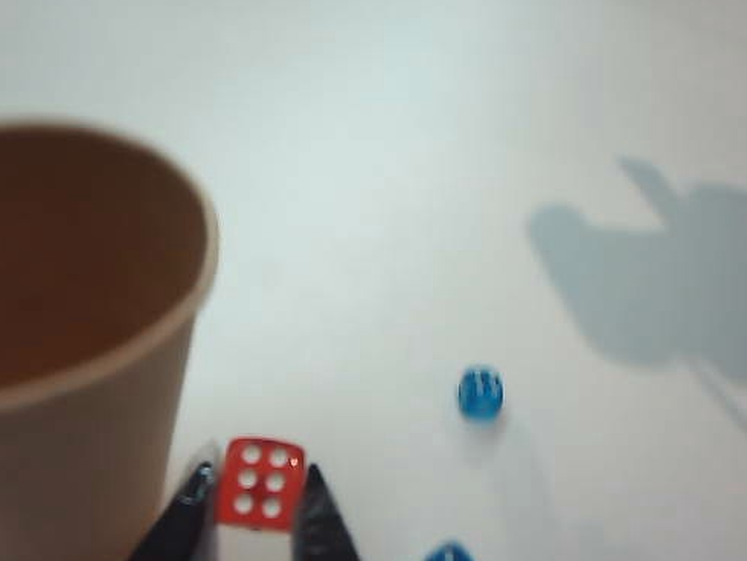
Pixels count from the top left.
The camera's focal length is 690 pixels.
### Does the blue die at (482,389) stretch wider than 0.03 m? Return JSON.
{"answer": false}

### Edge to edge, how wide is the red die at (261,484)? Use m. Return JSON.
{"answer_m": 0.011}

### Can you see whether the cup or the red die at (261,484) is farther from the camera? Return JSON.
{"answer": "cup"}

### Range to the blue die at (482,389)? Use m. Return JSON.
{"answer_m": 0.223}

